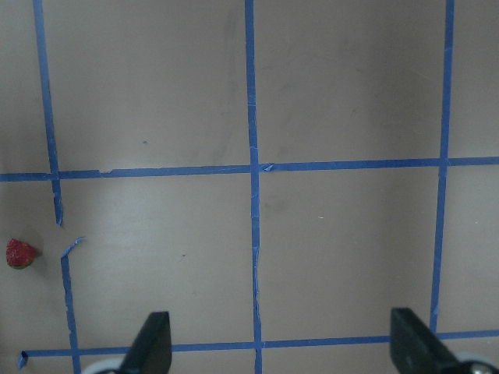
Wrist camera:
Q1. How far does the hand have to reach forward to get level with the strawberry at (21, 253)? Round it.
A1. approx. 26 cm

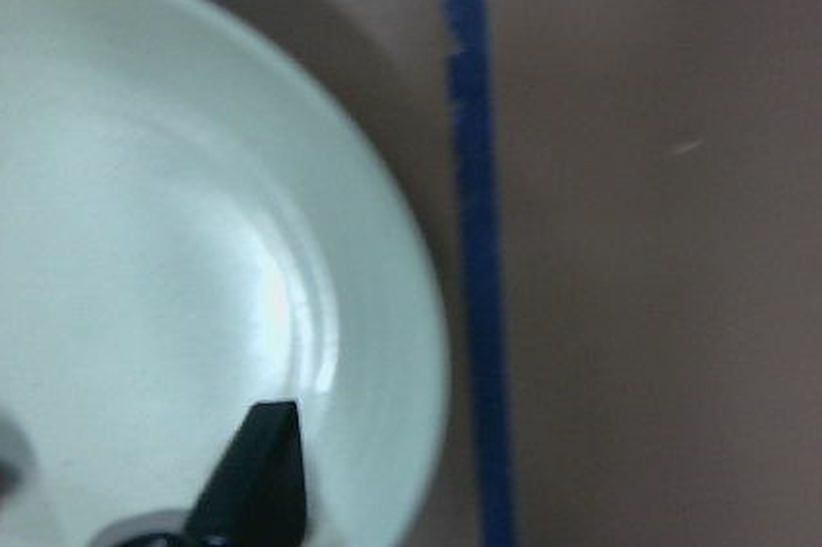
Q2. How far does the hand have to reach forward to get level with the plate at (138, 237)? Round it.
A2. approx. 6 cm

